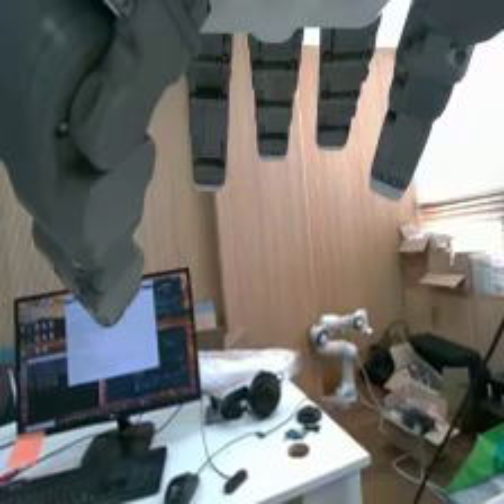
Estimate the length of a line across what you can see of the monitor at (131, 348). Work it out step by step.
True size ≈ 51.6 cm
Opposite edges: (19, 368), (194, 337)
Size in pixels = sqrt((194 - 19)^2 + (368 - 337)^2) = 178 px
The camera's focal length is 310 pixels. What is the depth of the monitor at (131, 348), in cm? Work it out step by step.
Depth = focal length * true size / size in pixels = 310 * 51.6 / 178 = 89.9 cm
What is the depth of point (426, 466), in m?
1.782
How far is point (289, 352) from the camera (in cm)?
121.6
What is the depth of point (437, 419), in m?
1.807
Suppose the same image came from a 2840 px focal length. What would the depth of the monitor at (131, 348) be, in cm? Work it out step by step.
Depth = focal length * true size / size in pixels = 2840 * 51.6 / 178 = 823.3 cm
